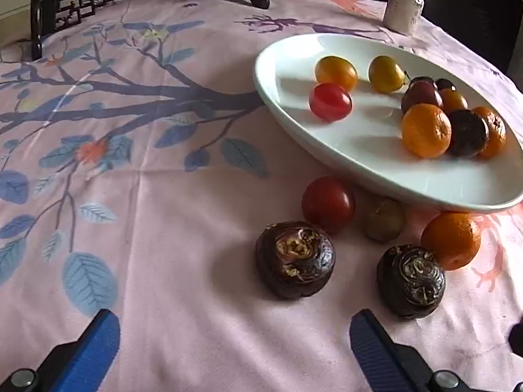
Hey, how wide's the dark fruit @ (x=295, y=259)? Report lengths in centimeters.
~4 cm.
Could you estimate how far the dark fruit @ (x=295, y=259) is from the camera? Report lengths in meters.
~0.15 m.
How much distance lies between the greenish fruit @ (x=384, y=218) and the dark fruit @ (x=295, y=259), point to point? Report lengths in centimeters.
~6 cm.
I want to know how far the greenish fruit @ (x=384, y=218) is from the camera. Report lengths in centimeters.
~17 cm.
